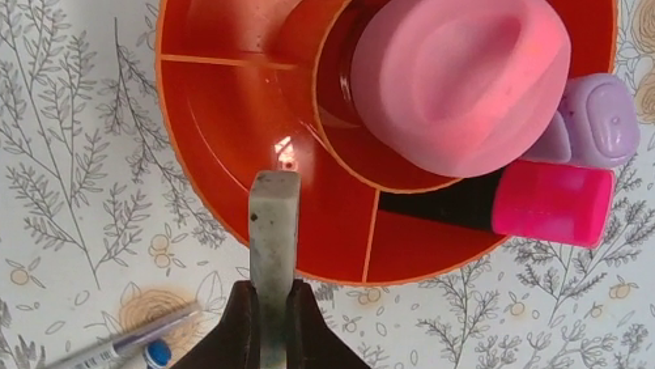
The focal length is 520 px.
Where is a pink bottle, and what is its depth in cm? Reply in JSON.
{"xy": [458, 77], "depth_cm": 10.0}
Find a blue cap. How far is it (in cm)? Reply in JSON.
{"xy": [158, 356], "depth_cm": 28.6}
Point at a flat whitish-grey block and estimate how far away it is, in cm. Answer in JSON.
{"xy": [275, 233], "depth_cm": 12.8}
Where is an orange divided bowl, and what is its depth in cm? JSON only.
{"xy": [205, 115], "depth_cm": 22.5}
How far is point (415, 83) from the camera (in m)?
0.104
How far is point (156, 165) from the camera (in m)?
0.259
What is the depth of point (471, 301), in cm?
30.9
